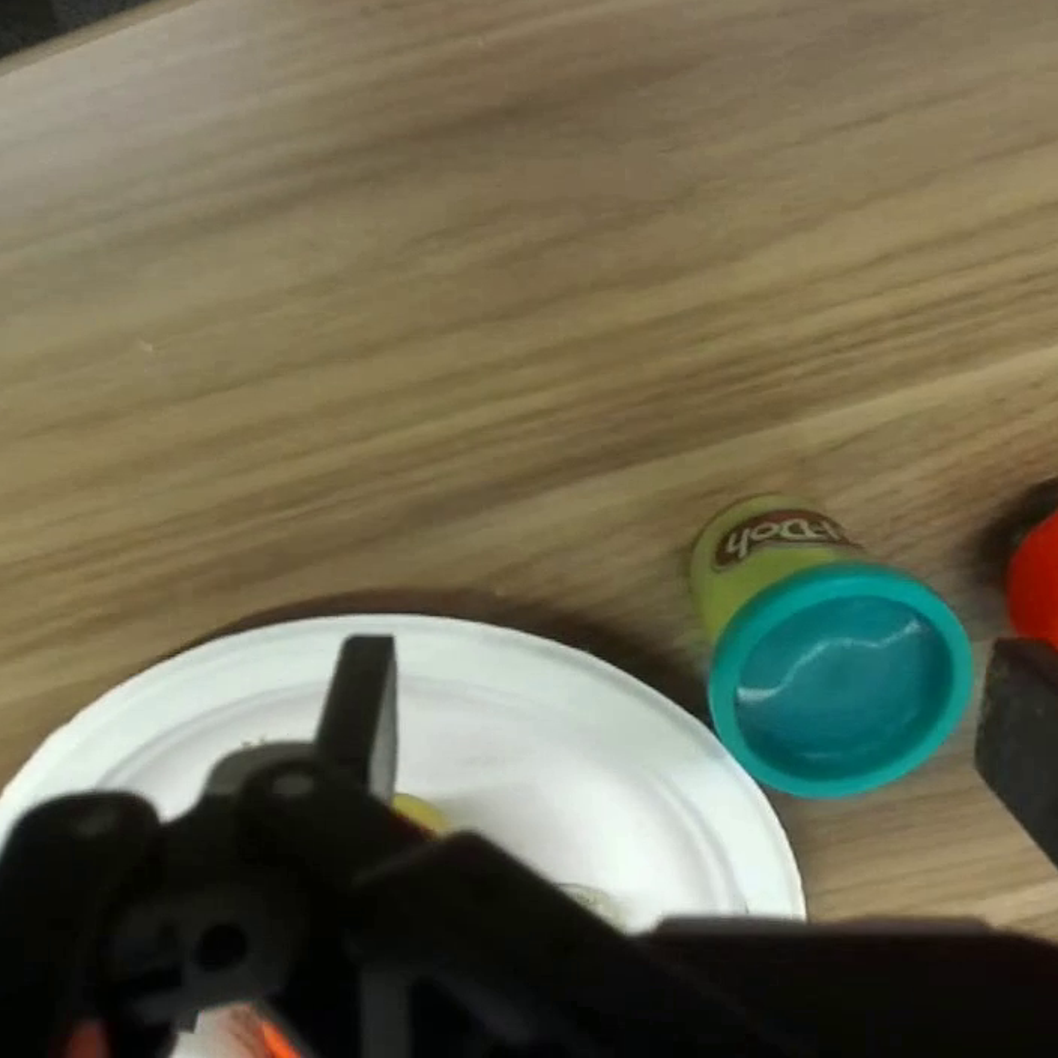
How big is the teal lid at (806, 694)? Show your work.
Real size ≈ 5.0 cm
Endpoints: (720, 738), (957, 619)
Size in pixels = √((957 − 720)² + (738 − 619)²) = 265 px
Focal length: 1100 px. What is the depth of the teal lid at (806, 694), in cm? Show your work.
Depth = focal length × real size ÷ size in pixels = 1100 × 5.0 ÷ 265 = 20.8 cm
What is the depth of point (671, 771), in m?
0.266
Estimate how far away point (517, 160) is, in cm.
22.3
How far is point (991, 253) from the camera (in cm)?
23.4
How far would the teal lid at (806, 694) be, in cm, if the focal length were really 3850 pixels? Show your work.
Depth = focal length × real size ÷ size in pixels = 3850 × 5.0 ÷ 265 = 72.6 cm
